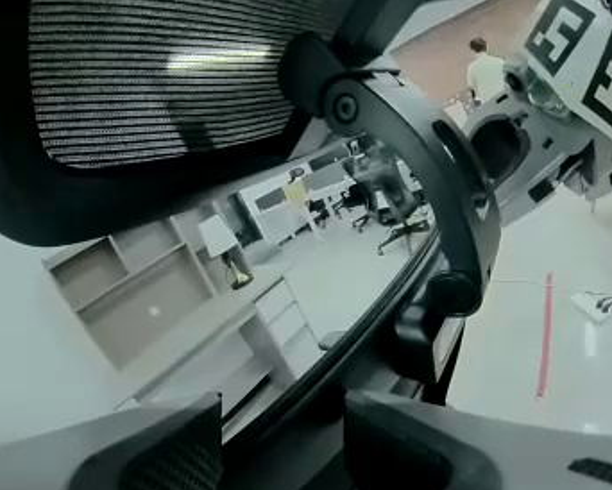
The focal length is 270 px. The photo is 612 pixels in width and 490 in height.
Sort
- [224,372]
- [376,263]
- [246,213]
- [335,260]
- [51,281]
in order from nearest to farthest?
[51,281] < [224,372] < [376,263] < [335,260] < [246,213]

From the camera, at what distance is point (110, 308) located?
1064mm

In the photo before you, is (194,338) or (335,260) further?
(335,260)

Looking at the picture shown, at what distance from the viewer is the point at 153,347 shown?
1.080m

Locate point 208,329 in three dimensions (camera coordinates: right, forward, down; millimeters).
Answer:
(-399, 1026, 348)

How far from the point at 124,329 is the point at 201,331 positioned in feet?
1.462

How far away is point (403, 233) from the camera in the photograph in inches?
103.55

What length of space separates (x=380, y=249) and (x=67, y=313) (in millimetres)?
2606

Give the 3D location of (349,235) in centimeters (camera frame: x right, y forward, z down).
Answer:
(60.8, 373.7, -14.0)

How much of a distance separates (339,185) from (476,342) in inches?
98.60

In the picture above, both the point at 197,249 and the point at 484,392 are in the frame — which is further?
the point at 197,249

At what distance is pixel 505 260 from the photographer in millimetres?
1708

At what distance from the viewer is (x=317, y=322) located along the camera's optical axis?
6.793 feet

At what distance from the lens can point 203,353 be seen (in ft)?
3.154

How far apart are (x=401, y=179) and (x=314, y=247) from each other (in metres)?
1.961

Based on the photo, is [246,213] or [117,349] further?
[246,213]

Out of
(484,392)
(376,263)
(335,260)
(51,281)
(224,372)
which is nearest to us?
(51,281)

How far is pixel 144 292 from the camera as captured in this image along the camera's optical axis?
1.185m

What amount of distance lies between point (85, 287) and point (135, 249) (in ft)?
0.959

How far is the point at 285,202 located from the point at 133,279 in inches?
130.07

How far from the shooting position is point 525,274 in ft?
4.866

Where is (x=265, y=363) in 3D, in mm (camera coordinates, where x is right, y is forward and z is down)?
(-217, 1386, 656)

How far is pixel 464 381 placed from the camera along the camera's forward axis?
1.073 metres
